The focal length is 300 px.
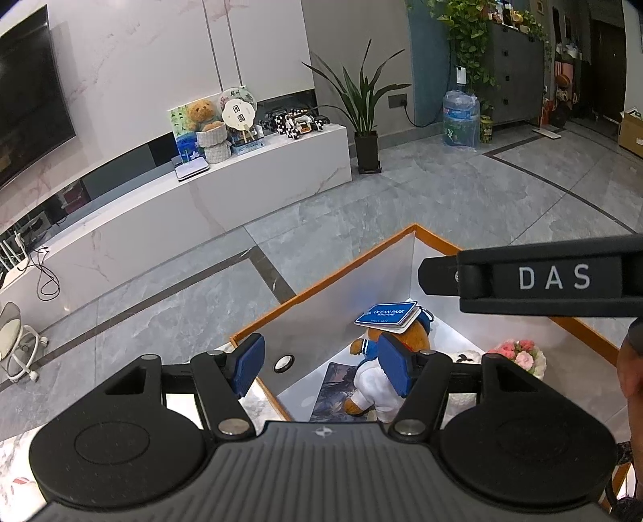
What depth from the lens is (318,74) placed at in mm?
1366

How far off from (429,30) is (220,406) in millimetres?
2320

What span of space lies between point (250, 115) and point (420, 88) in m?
1.25

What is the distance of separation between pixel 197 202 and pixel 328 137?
26.47 inches

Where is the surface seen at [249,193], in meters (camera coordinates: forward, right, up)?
(1.278, -0.329, 0.333)

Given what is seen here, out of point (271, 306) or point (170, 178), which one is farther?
point (170, 178)

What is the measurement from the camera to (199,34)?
961 millimetres

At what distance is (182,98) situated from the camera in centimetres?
110.1

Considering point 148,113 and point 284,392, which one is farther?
point 148,113

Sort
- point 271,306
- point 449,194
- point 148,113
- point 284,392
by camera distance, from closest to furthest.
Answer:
point 284,392
point 271,306
point 148,113
point 449,194

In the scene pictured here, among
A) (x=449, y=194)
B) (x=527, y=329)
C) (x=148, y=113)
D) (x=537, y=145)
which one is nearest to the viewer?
(x=527, y=329)

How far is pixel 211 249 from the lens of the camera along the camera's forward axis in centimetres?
123.9

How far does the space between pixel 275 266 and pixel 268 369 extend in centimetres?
85.3

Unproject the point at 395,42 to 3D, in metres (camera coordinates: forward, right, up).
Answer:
(1.448, 0.453, 1.415)

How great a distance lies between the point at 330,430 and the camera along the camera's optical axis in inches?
2.39

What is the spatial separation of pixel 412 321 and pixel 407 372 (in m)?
0.17

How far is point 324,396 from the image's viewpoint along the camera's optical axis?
0.25 metres

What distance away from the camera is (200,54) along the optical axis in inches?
40.18

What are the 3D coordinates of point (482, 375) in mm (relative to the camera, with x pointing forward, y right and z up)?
(83, 52, -35)

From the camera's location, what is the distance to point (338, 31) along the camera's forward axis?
1264 mm

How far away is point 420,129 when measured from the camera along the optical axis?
192.4cm

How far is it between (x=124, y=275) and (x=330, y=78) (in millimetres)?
1434

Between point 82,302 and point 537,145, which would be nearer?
point 82,302
